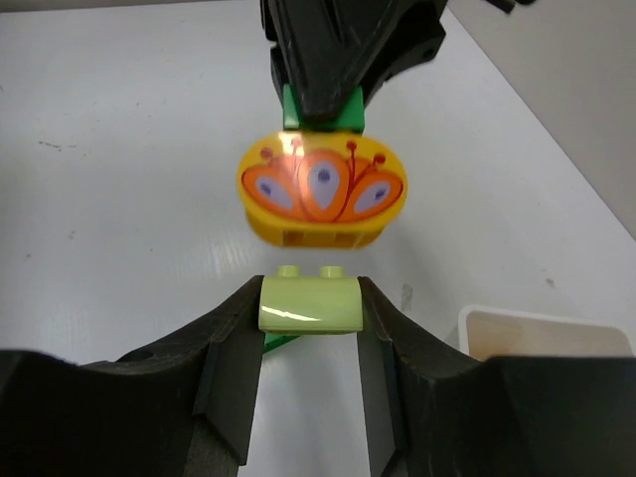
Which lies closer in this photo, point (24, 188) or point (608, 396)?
point (608, 396)

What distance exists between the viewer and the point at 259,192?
138 mm

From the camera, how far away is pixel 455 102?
564mm

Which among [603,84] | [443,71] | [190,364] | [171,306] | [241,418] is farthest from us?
[443,71]

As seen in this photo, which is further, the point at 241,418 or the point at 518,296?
the point at 518,296

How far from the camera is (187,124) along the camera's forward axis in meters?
0.474

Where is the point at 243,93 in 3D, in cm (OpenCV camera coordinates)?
(-11.0, -18.8, 51.5)

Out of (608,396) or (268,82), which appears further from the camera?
(268,82)

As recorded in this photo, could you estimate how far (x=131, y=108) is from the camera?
0.476 meters

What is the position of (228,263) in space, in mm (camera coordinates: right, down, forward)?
(-98, 28, 388)

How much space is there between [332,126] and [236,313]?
0.082 m

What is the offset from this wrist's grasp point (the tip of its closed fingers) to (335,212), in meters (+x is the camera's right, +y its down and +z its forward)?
(0.009, -0.027, -0.009)

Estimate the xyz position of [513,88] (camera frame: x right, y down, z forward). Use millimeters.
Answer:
(291, -229, 603)

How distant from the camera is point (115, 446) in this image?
48mm

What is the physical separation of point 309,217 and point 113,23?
0.596 meters

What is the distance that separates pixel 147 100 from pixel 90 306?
0.271 meters

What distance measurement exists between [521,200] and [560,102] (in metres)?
0.169

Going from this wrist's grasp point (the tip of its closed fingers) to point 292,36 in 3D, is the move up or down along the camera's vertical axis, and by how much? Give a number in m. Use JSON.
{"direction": "up", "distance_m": 0.096}

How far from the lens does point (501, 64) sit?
2.029ft

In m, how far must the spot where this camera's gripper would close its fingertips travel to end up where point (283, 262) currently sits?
0.249

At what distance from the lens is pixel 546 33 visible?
52.8cm

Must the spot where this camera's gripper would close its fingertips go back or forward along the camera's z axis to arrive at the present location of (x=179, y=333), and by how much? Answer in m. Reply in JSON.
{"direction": "back", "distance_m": 0.059}

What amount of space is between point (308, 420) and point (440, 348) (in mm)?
278

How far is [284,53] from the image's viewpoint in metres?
0.150

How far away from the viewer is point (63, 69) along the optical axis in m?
0.495

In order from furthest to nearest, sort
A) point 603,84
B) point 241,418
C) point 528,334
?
1. point 603,84
2. point 528,334
3. point 241,418

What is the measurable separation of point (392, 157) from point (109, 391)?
0.408ft
